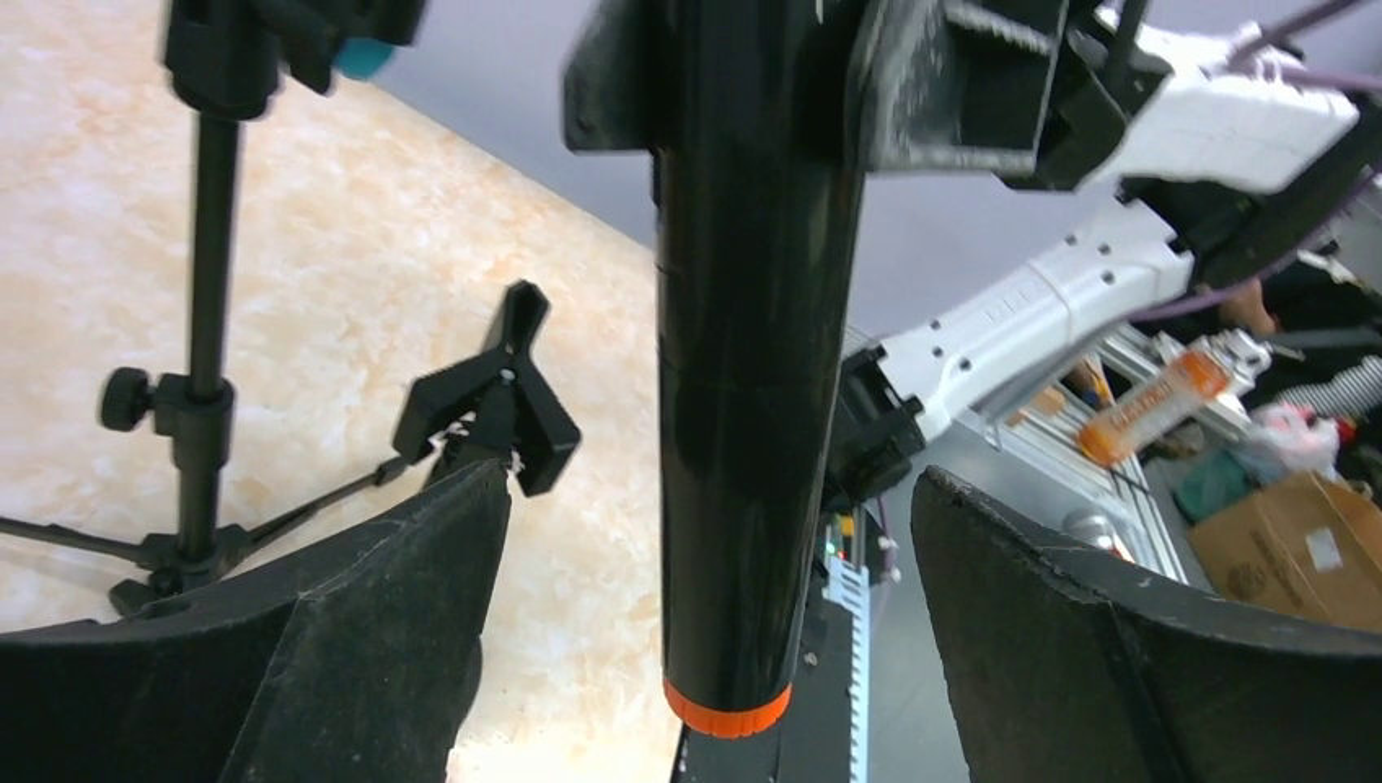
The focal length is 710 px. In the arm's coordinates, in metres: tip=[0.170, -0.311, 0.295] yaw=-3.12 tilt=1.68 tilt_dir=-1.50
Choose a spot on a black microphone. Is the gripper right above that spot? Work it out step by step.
Black microphone: pixel (758, 327)
Spot straight below the gripper: (702, 483)
Error right in the image ≈ -0.010 m, ignoring height (the point only appears right of the landing spot because of the viewpoint)
Error up in the image ≈ -0.002 m
Image right, in the arm's axes = (cos(yaw), sin(yaw)) = (cos(-3.12), sin(-3.12)) = (-1.000, -0.022)
Image up, in the arm's axes = (-sin(yaw), cos(yaw)) = (0.022, -1.000)
Move = error right * image right + error up * image up = -0.010 * (-1.000, -0.022) + (-0.002) * (0.022, -1.000) = (0.010, 0.002) m
Target = tip + move = (0.170, -0.311) + (0.010, 0.002) = (0.180, -0.309) m
Distance to move = sqrt(0.010^2 + 0.002^2) = 0.010 m
Lined up (within 0.02 m)? 0.010 < 0.02, so yes
